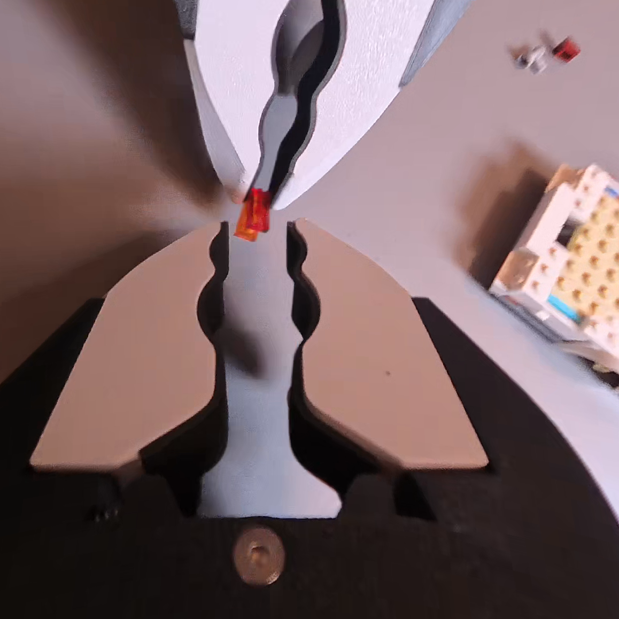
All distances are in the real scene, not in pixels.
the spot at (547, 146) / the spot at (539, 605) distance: 20 cm
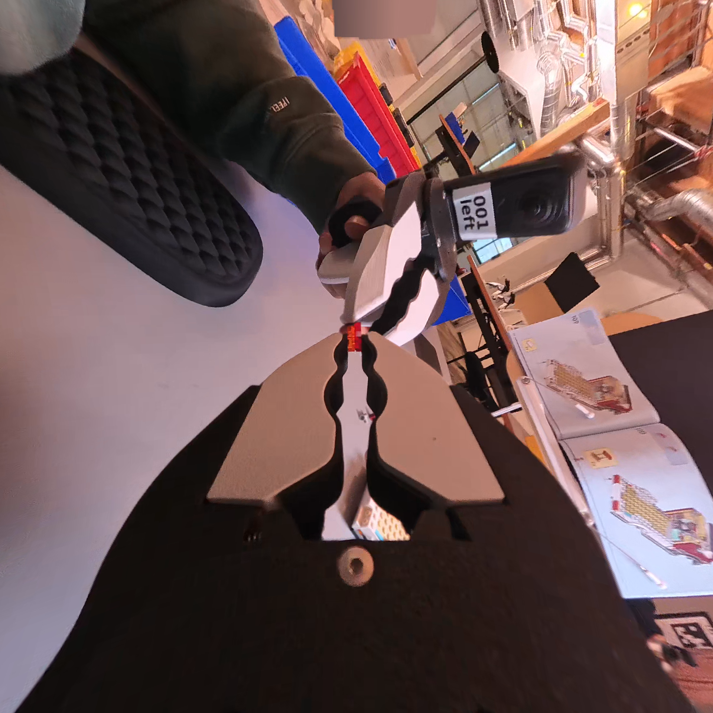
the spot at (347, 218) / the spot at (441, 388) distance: 14 cm
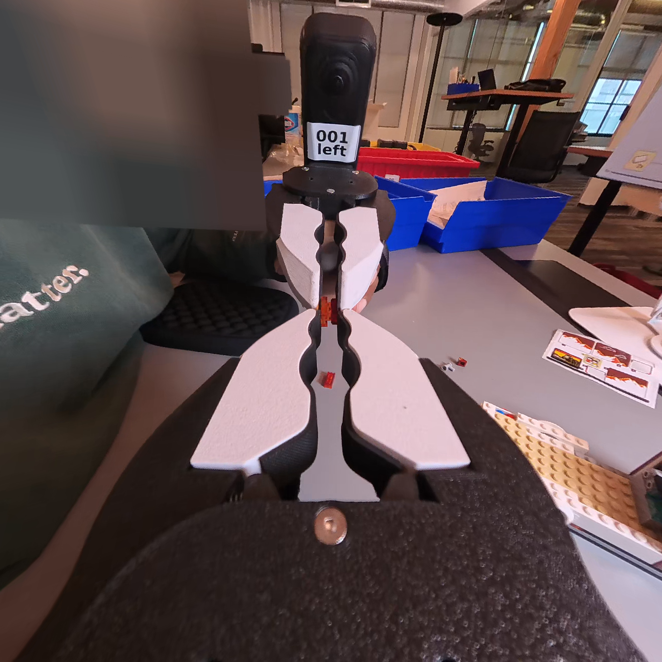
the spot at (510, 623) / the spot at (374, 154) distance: 108 cm
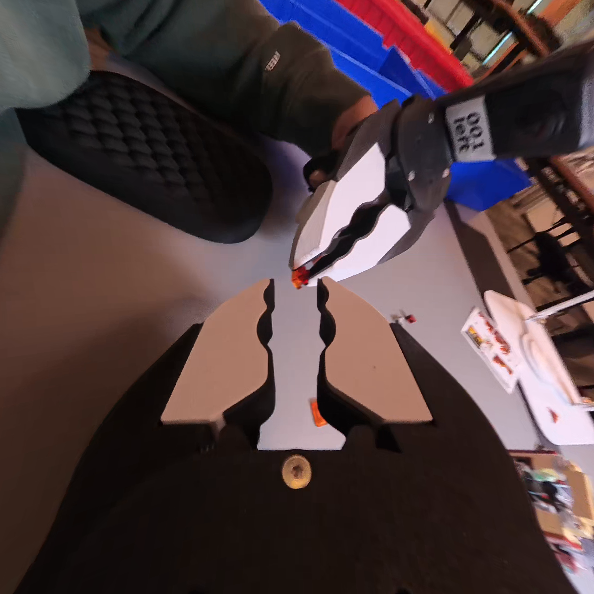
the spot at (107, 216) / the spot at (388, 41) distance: 71 cm
